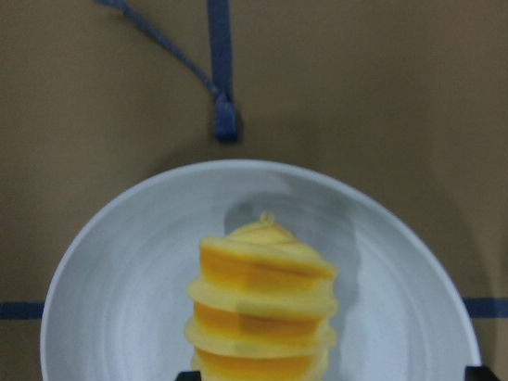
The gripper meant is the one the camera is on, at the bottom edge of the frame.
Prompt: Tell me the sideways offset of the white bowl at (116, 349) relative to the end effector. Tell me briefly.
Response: 0.109 meters to the left, roughly.

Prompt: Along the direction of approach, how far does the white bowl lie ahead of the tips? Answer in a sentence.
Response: The white bowl is 0.067 meters ahead.

